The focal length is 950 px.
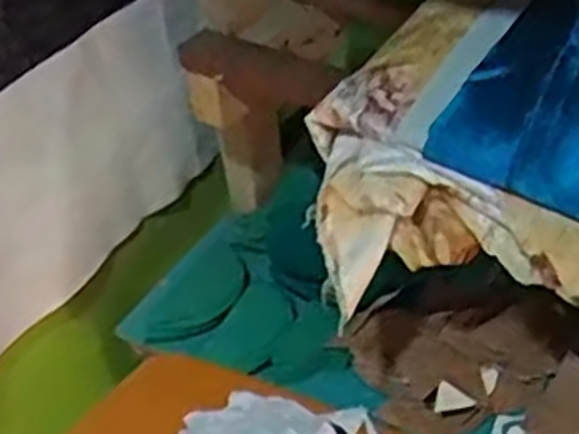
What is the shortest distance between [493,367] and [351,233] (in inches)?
9.32

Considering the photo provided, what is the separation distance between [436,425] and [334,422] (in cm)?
12.8

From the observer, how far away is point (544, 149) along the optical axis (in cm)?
59.1

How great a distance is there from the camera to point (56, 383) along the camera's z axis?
97.5 cm

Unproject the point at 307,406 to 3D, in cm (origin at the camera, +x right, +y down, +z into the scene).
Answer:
(1.4, 14.0, 71.1)

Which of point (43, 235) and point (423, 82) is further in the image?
point (43, 235)

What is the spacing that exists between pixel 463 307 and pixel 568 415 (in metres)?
0.137

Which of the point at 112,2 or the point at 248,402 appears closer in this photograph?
the point at 248,402

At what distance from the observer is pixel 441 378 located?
0.798 m

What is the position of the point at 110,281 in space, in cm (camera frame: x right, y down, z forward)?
(-18.1, 6.6, 100.9)

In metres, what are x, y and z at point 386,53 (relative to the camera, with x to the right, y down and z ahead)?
(0.070, -0.117, 0.673)

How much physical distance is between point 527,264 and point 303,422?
0.201m

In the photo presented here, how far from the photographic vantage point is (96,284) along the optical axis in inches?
39.35

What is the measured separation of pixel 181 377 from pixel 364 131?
9.84 inches

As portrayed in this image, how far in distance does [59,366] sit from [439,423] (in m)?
0.399

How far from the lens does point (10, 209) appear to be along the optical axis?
32.78 inches

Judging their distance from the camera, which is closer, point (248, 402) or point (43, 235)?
point (248, 402)

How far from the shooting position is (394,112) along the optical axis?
63.6cm

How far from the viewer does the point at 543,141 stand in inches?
23.36

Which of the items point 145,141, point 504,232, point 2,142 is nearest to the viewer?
point 504,232

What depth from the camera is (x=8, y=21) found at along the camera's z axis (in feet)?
2.526

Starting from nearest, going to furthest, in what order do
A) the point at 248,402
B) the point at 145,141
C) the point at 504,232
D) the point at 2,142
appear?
the point at 504,232, the point at 248,402, the point at 2,142, the point at 145,141

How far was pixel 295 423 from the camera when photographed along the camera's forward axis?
685 millimetres
